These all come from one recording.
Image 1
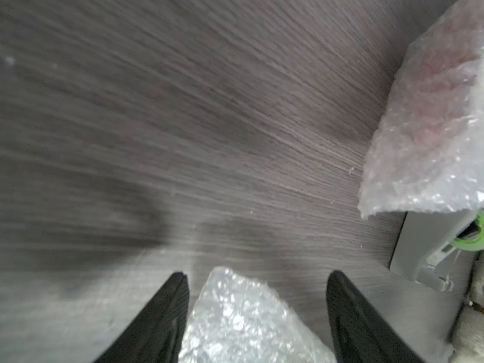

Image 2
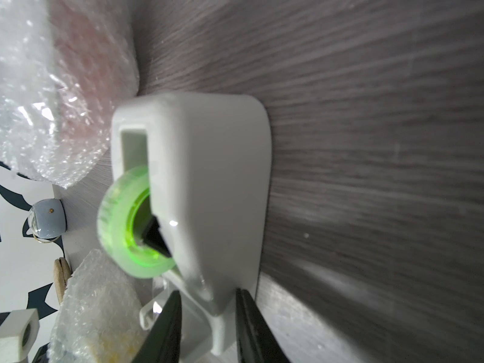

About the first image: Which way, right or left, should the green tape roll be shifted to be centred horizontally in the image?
left

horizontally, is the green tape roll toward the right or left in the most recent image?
left

